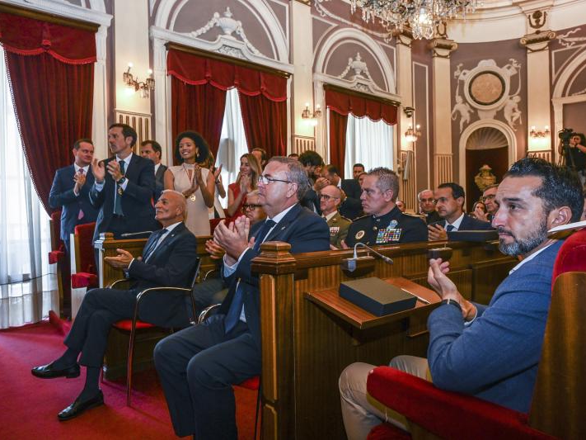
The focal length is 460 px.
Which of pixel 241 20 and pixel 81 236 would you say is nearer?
pixel 81 236

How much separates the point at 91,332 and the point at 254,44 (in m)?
5.22

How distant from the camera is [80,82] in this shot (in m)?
5.05

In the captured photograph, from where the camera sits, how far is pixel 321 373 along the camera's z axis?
74.4 inches

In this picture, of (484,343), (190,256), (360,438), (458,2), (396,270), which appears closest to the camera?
(484,343)

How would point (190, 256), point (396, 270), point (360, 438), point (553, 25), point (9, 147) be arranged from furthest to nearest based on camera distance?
point (553, 25) > point (9, 147) > point (190, 256) > point (396, 270) > point (360, 438)

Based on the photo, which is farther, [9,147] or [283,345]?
[9,147]

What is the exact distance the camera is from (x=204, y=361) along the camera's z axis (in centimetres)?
189

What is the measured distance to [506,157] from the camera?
33.1 ft

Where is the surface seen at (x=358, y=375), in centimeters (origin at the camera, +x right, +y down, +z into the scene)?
(24, 57, 168)

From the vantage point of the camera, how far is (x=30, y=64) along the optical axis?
4730 millimetres

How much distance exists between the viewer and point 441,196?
385 centimetres

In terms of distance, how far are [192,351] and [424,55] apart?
9324mm

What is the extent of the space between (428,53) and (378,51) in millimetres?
1738

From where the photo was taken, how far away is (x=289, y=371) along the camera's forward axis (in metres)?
1.79

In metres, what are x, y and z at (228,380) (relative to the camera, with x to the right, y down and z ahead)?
(-0.27, 0.67, 1.91)

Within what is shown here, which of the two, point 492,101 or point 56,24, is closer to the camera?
point 56,24

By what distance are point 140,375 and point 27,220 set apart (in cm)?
255

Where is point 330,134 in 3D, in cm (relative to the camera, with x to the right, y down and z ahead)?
(65, -147, 789)

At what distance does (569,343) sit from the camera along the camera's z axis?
109 cm

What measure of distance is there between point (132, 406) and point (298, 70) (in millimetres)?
5880

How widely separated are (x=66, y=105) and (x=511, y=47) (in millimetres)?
8983

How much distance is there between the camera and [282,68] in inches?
278
